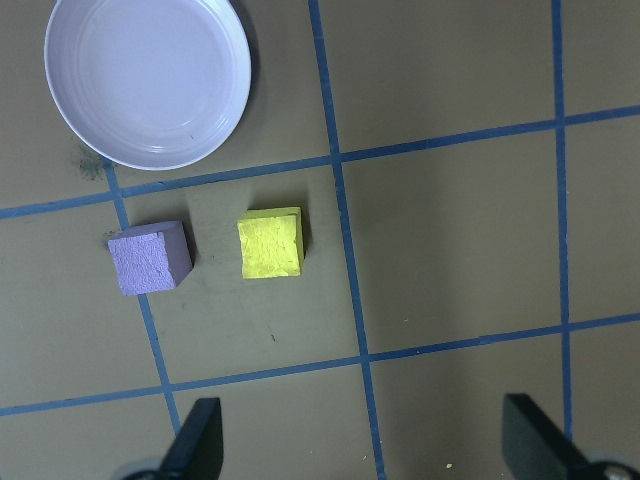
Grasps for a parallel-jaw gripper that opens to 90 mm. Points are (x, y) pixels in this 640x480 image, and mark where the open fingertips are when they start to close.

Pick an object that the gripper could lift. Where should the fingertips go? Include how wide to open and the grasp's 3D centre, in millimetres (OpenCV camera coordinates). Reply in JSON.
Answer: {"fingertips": [[235, 242], [310, 238]], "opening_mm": 78, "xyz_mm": [-55, 4, 485]}

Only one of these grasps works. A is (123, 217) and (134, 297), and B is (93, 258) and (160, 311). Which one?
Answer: A

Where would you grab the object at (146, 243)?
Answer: [[119, 227], [187, 283]]

